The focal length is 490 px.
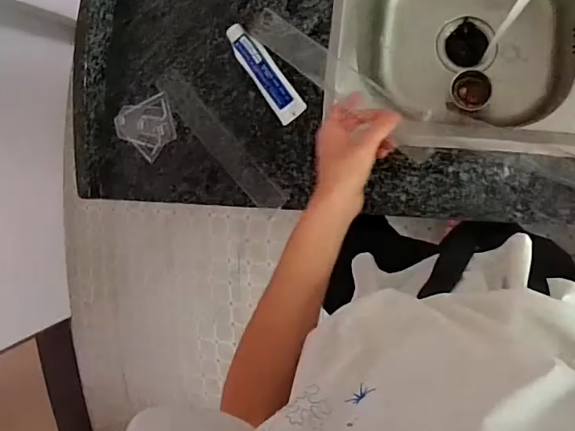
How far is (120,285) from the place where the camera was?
1842 millimetres

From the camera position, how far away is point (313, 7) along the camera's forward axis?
706mm

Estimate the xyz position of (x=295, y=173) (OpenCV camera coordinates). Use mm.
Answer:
(12, -62, 739)

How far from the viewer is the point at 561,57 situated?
0.70 meters

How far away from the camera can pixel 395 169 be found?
69.4 cm

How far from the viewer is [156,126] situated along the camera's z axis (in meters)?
0.81

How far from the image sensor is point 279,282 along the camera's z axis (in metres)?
0.50

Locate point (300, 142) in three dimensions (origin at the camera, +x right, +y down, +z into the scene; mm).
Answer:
(17, -108, 733)

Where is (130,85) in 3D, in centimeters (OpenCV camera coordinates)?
(-30.0, -22.4, 83.1)

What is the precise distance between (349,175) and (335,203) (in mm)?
34

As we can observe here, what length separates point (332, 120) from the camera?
560 mm

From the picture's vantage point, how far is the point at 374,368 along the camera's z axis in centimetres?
37.0

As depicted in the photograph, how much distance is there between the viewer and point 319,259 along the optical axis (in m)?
0.50
